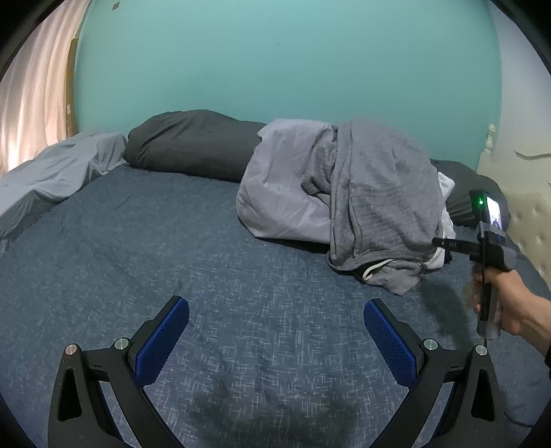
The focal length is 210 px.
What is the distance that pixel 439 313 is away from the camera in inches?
12.03

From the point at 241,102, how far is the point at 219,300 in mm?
910

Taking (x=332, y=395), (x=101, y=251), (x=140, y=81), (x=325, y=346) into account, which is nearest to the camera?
(x=332, y=395)

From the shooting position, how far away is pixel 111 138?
2.328ft

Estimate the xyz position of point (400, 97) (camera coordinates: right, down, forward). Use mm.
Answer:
(605, -671, 740)

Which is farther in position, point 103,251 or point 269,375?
point 103,251

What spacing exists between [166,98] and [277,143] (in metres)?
0.862

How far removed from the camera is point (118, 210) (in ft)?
1.539

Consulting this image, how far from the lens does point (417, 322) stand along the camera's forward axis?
0.956ft

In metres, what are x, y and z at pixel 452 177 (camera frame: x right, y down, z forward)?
(0.751, -0.245, 0.648)

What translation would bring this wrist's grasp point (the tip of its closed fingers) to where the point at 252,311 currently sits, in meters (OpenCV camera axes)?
(-0.035, 0.076, 0.161)

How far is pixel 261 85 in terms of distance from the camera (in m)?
0.803

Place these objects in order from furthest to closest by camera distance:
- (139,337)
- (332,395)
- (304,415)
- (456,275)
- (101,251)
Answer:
(456,275) > (101,251) > (332,395) > (304,415) > (139,337)

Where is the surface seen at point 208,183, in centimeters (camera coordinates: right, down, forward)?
(-22.0, -16.5, 64.5)

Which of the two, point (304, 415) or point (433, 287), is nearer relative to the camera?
point (304, 415)

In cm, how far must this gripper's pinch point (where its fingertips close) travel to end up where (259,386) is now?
15.5

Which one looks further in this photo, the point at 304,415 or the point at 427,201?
the point at 427,201

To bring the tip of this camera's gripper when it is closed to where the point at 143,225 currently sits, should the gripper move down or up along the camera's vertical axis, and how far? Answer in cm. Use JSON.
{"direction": "up", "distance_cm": 5.7}

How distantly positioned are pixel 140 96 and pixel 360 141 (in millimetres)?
1165

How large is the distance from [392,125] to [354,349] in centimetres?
101.6

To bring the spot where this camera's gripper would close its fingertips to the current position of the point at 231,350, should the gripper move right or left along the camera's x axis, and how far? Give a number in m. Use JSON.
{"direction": "left", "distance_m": 0.056}

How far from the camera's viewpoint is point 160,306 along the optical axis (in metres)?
0.267

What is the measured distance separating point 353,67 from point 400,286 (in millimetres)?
946

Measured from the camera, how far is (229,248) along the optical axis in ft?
1.328

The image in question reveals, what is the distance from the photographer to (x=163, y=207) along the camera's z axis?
0.506 metres

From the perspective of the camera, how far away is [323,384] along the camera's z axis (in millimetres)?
206

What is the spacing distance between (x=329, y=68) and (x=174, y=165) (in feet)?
2.604
